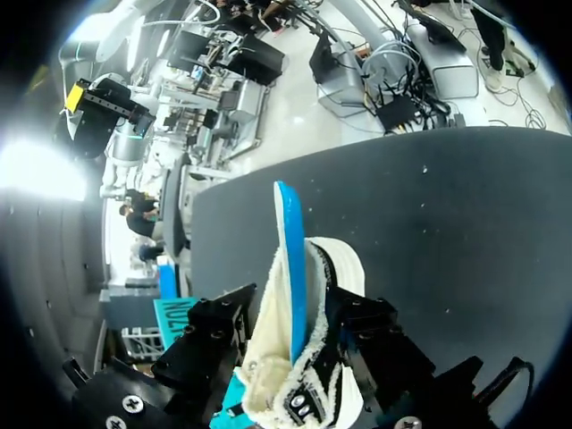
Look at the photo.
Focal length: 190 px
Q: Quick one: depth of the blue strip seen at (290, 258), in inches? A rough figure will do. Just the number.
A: 4
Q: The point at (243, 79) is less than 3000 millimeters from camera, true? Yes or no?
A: yes
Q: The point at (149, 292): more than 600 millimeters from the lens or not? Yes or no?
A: yes
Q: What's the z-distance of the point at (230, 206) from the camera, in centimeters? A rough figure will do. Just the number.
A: 37
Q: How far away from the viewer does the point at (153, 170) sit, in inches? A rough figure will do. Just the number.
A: 118
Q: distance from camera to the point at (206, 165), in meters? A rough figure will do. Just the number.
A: 2.74
